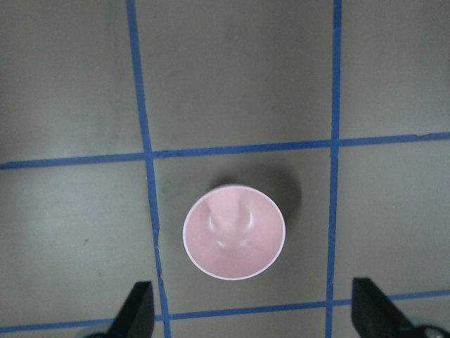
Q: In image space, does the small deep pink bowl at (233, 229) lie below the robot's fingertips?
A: No.
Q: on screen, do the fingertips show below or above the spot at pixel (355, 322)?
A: In the image, the fingertips are above the spot at pixel (355, 322).
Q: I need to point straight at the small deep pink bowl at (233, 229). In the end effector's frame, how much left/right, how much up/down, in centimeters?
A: The gripper should go 0.5 cm left and 4.8 cm down.
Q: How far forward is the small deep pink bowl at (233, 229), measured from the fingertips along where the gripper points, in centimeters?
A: That'd be 26.5 cm.
